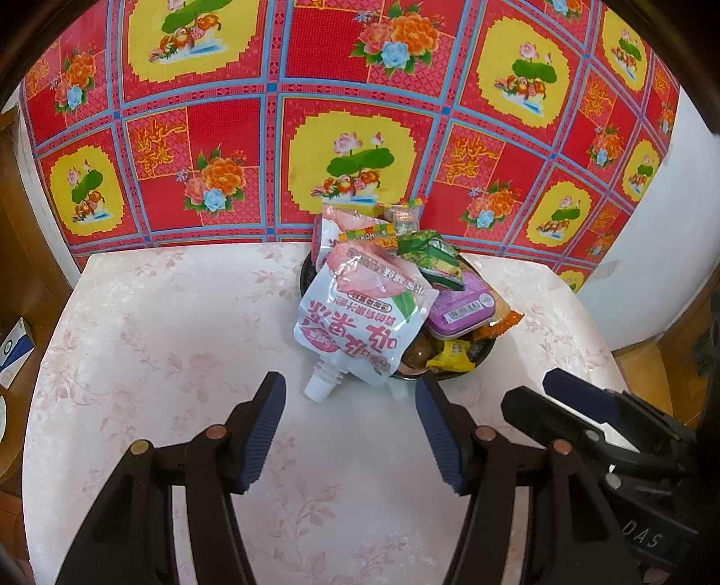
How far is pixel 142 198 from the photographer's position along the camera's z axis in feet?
0.67

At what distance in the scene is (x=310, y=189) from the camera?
240 mm

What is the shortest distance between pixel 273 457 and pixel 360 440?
5.5 centimetres

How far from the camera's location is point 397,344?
0.530 ft

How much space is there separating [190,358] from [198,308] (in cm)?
4.7

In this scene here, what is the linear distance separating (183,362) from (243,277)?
0.09 meters

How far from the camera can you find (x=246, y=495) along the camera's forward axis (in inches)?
4.93

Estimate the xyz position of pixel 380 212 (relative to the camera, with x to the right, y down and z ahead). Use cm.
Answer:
(3.2, -9.7, 26.9)

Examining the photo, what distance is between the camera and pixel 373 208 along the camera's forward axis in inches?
10.45

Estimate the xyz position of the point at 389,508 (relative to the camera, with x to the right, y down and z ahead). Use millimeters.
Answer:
(24, 121, 132)

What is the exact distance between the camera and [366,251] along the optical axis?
0.17 metres

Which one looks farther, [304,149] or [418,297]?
[304,149]

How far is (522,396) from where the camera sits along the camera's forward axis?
0.332 ft

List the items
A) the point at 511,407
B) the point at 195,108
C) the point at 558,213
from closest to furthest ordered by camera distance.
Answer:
the point at 511,407 → the point at 195,108 → the point at 558,213

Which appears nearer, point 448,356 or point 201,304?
point 448,356

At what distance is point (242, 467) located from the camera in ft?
0.21

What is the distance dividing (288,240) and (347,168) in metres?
0.10
